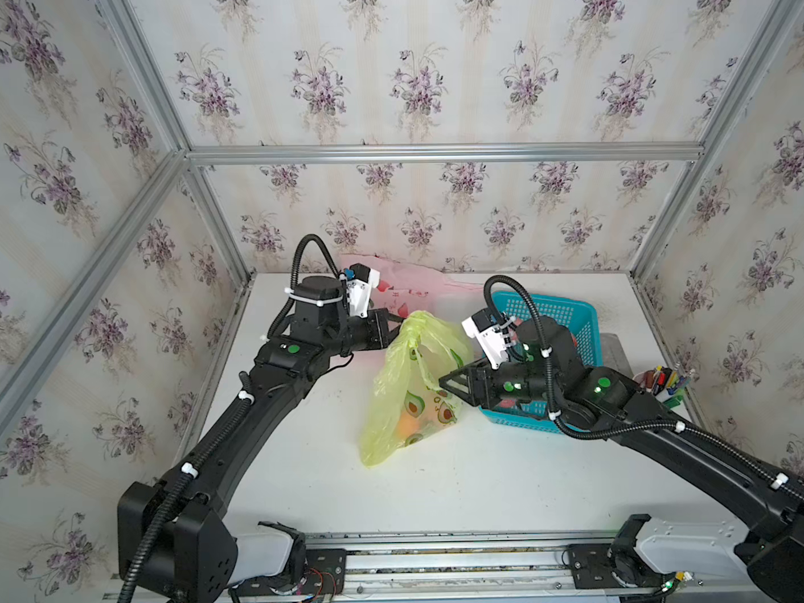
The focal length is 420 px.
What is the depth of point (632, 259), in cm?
124.4
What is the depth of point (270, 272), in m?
1.229
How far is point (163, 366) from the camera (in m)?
0.886
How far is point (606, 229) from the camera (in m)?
1.159
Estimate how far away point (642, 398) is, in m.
0.511
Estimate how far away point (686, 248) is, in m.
1.055
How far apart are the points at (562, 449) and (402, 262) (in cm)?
66.4
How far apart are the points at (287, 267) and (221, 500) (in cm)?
88.7
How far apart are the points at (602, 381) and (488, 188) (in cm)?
67.7
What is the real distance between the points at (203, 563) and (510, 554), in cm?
56.1
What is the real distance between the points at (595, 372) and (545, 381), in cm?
7.2
